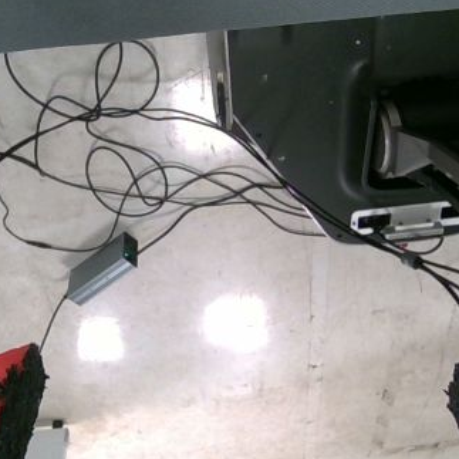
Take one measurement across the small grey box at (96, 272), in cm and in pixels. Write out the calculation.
Physical size ≈ 22.7 cm
Endpoints: (66, 294), (136, 245)
Size in pixels = sqrt((136 - 66)^2 + (294 - 245)^2) = 85 px
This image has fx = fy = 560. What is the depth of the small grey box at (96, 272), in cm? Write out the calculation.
Depth = focal length * physical size / size in pixels = 560 * 22.7 / 85 = 149.6 cm
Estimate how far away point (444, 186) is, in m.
0.743
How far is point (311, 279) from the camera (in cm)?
159.3
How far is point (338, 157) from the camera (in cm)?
93.1
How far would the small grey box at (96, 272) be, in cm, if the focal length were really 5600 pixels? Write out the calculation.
Depth = focal length * physical size / size in pixels = 5600 * 22.7 / 85 = 1495.5 cm
